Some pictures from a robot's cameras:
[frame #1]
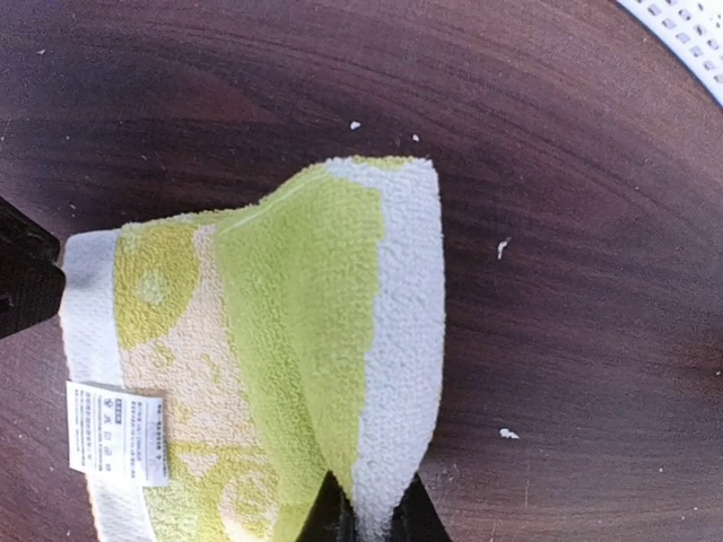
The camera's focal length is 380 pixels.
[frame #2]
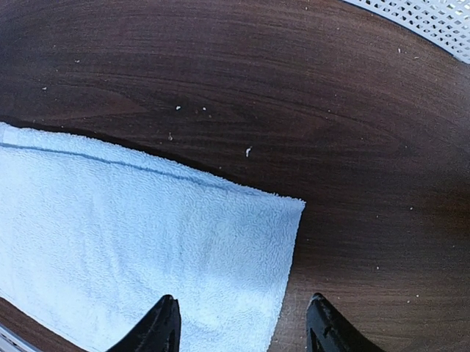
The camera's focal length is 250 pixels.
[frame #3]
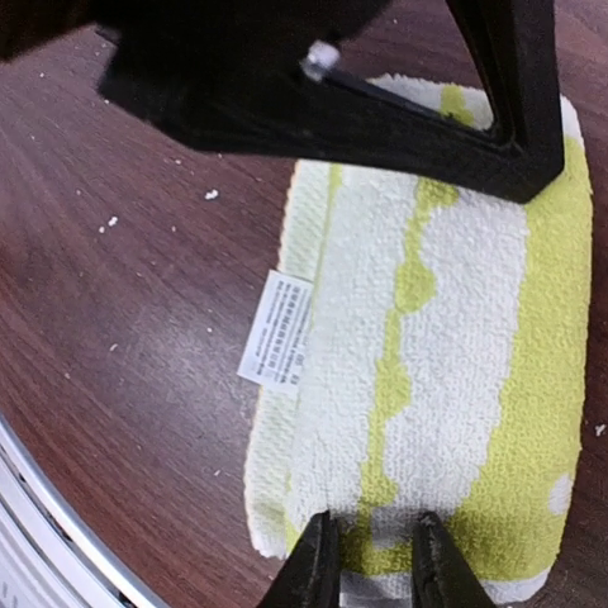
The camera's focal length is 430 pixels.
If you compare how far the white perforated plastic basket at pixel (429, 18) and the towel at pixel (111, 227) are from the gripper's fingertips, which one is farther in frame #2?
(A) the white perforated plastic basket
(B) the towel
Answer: (A)
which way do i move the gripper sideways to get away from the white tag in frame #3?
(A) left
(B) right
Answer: (B)
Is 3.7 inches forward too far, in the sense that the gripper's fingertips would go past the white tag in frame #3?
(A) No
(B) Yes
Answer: (B)
